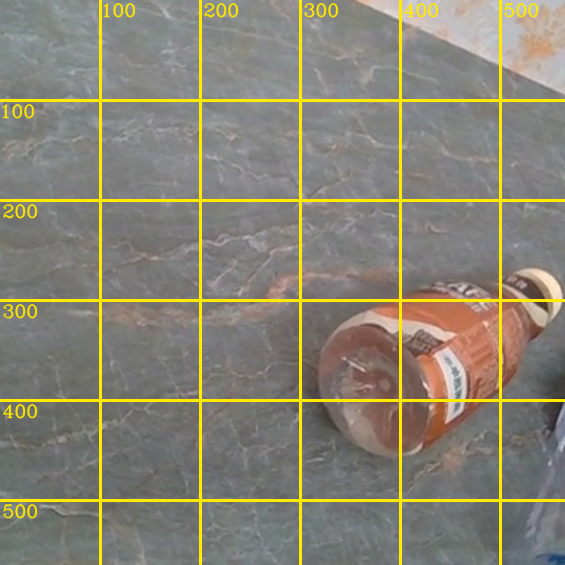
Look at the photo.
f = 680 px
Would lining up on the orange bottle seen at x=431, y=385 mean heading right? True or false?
true

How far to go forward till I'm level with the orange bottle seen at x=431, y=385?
14.3 centimetres

